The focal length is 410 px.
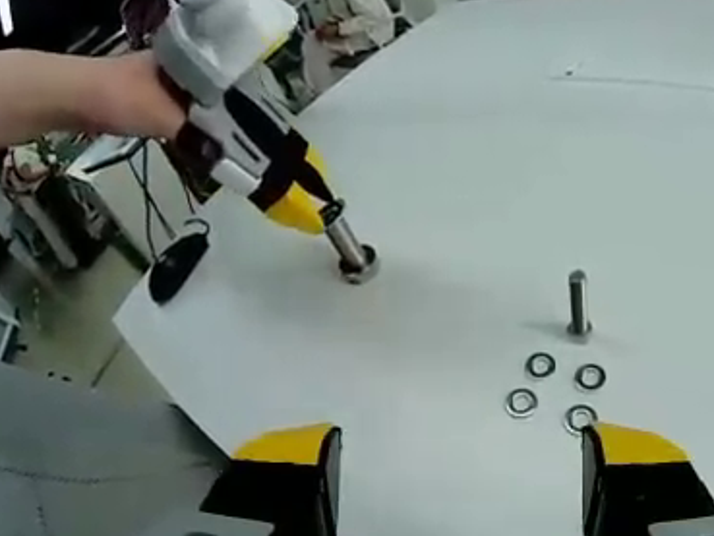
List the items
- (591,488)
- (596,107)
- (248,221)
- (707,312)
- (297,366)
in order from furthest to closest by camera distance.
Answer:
(248,221) → (596,107) → (297,366) → (707,312) → (591,488)

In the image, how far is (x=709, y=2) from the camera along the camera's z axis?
1.638ft

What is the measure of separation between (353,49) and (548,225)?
2.324m

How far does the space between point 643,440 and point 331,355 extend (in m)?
0.260

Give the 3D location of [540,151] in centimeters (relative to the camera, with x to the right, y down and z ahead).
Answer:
(18.5, -12.0, 37.5)

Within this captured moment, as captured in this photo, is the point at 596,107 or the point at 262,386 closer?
the point at 262,386

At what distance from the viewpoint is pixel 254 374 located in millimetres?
344

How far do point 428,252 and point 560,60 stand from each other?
413 mm

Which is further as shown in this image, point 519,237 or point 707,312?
point 519,237

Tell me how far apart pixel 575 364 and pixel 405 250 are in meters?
0.184

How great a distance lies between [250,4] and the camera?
0.616 feet

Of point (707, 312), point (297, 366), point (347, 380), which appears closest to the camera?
point (707, 312)

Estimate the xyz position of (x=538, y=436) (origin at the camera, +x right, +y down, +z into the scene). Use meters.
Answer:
(0.101, 0.100, 0.207)

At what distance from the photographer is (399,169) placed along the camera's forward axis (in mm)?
461

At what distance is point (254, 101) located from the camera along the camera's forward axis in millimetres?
272

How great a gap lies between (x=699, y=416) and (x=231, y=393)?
1.158 feet

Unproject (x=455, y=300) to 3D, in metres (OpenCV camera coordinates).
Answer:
(0.074, 0.025, 0.301)

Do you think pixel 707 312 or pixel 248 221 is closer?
pixel 707 312

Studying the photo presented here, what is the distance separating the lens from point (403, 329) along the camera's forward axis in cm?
30.6

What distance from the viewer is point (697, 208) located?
244 millimetres

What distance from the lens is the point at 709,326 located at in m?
0.188

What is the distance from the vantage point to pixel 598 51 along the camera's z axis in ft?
1.600

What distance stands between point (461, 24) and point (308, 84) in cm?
189.7
